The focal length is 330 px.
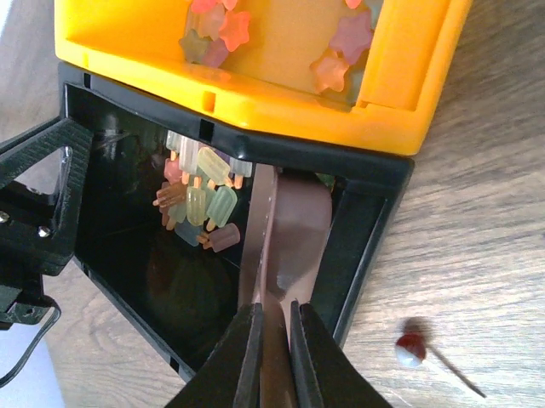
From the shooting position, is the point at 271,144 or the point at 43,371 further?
the point at 43,371

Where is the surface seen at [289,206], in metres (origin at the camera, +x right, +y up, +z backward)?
(0.006, -0.001, -0.110)

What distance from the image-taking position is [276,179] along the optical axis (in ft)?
0.372

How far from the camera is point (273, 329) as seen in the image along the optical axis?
0.087 metres

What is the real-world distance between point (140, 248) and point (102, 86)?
112 mm

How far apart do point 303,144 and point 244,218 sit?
109mm

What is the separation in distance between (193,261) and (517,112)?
0.620ft

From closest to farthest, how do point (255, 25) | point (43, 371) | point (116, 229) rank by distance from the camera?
point (255, 25) → point (116, 229) → point (43, 371)

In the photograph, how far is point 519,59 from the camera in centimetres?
12.2

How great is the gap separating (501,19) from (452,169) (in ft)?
0.190

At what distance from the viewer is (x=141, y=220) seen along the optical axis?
0.244m

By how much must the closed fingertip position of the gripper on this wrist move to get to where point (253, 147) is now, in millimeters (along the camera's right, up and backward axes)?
(-7, 53, -13)

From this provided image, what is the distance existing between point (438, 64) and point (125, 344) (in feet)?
1.302

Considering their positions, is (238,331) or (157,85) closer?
(238,331)

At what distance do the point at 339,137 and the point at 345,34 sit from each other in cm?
7.5

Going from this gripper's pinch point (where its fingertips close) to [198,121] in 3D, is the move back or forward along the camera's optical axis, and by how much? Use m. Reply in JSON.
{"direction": "forward", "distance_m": 0.022}

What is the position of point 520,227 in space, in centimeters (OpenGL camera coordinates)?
(9.9, -0.9, -13.0)

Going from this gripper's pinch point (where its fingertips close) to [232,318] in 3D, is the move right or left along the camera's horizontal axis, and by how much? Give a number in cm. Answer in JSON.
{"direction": "left", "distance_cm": 2.3}

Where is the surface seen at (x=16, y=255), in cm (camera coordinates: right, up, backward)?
(-13.9, -2.8, -17.9)

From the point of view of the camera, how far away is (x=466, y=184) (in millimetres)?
139

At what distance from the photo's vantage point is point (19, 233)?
6.98 inches

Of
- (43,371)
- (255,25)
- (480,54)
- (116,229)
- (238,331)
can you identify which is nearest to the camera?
(238,331)

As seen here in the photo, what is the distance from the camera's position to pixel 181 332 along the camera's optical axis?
0.569 ft

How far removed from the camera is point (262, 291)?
0.100 meters

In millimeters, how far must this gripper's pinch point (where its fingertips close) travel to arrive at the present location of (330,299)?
45

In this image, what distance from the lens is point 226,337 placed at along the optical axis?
2.87 inches

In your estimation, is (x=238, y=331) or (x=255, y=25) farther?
(x=255, y=25)
